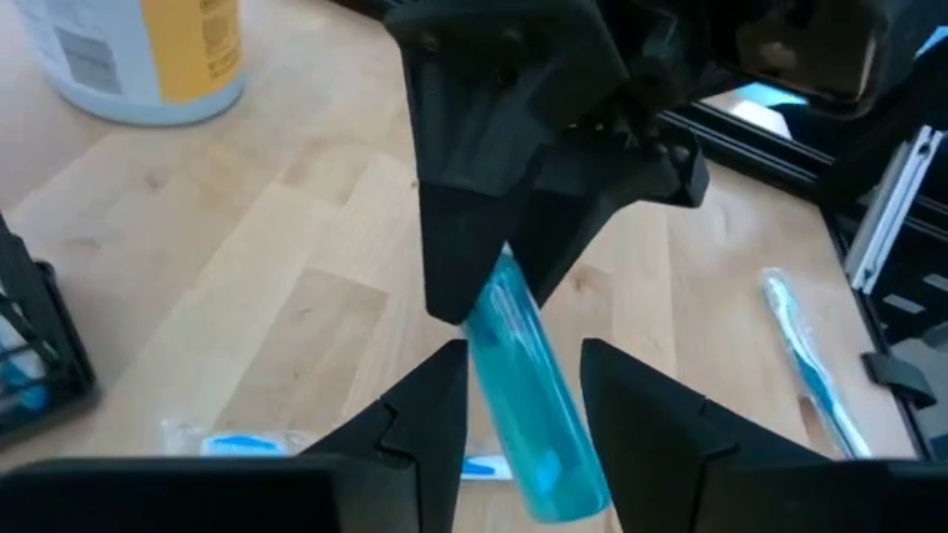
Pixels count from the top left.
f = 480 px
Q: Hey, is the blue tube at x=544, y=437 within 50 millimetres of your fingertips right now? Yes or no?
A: Yes.
